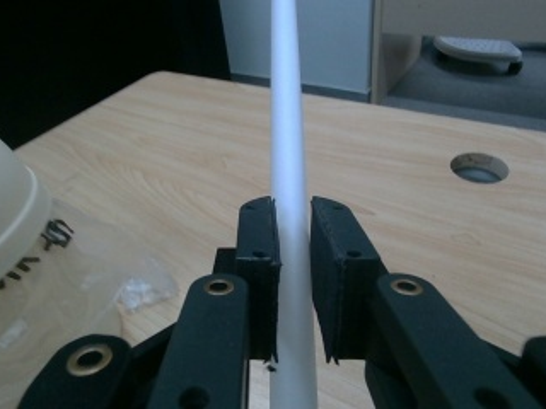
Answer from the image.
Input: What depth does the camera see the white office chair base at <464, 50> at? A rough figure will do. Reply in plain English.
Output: The camera is separated from the white office chair base at <464, 50> by 165 cm.
